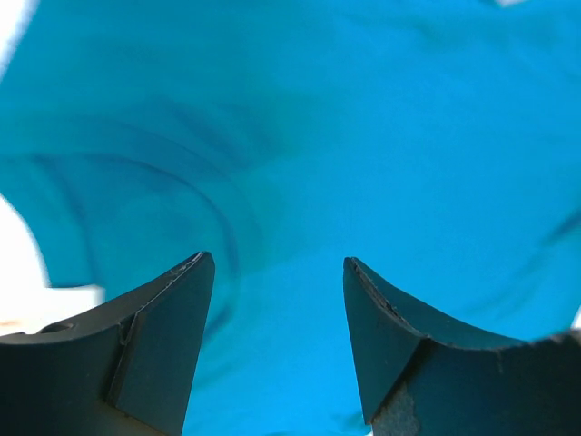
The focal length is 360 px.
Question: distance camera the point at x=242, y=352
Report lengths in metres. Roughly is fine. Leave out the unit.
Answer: 0.26

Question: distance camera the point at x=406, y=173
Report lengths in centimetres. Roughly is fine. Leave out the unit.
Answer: 26

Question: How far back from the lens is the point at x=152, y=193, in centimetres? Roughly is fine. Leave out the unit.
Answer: 18

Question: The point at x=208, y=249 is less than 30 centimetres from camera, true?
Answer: yes

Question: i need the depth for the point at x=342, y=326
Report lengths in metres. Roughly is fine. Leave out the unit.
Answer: 0.29

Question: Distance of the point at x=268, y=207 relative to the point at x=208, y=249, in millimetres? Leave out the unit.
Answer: 43

